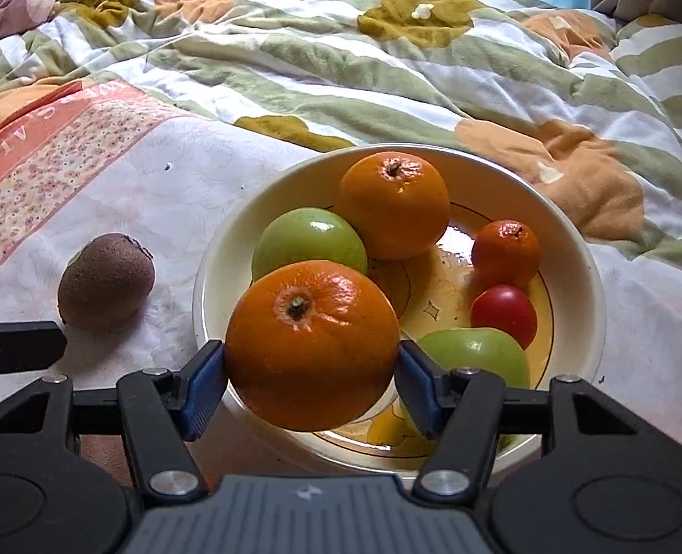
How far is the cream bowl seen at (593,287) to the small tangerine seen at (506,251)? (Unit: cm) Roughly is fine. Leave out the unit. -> 5
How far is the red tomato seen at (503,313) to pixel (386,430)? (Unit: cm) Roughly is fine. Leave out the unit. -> 7
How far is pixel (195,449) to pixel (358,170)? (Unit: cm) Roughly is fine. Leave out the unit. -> 16
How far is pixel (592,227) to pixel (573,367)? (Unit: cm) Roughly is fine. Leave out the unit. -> 39
